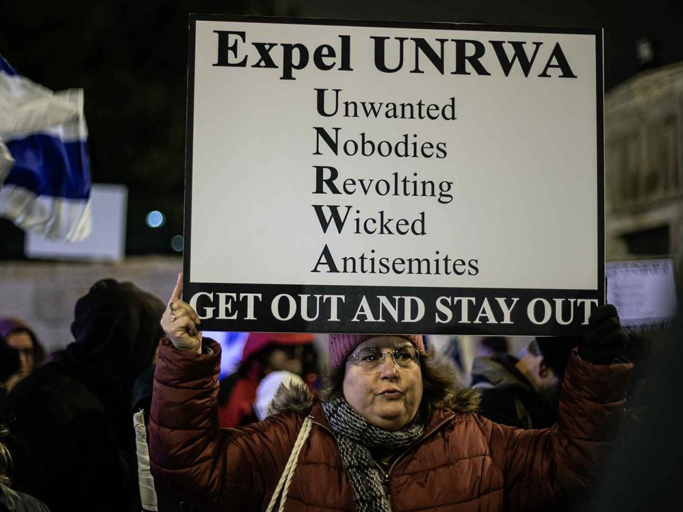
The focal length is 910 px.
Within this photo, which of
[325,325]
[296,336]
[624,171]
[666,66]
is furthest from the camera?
[624,171]

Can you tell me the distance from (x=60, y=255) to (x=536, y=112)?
9.08 meters

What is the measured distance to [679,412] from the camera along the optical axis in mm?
1200

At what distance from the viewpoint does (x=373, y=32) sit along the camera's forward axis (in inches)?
118

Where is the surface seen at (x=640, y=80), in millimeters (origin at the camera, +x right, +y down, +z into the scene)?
(3684, -2166, 11329)

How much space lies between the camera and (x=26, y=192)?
19.1ft

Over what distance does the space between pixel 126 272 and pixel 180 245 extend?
3.44 metres

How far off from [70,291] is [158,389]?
980 cm

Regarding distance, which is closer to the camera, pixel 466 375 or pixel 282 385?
pixel 282 385

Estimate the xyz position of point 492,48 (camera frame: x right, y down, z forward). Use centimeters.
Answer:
(51, -70, 306)

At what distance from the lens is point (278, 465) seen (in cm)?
292

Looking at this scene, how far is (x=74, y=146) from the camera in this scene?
19.4ft

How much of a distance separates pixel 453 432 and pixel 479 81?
117 cm

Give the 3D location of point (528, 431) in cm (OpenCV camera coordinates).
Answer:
(63, 60, 312)

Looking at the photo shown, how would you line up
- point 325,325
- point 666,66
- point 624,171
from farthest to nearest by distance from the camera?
point 624,171 > point 666,66 > point 325,325

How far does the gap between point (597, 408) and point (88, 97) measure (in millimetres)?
16914

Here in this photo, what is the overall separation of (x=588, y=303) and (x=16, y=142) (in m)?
4.17

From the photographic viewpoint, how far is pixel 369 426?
2950mm

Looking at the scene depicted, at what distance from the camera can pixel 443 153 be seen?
2.98 metres

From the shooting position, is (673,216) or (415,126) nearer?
(415,126)

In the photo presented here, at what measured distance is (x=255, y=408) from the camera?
20.3 feet

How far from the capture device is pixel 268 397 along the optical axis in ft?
18.0

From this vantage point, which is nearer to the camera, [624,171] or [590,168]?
[590,168]
